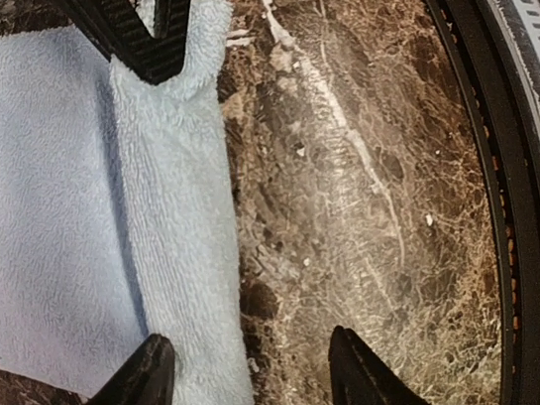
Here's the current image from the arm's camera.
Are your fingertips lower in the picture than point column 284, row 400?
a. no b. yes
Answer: a
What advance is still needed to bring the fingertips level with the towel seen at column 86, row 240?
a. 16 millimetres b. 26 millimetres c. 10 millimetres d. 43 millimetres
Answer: d
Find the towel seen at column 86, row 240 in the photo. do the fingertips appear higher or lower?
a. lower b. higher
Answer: a
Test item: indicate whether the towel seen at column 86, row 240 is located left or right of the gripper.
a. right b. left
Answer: b
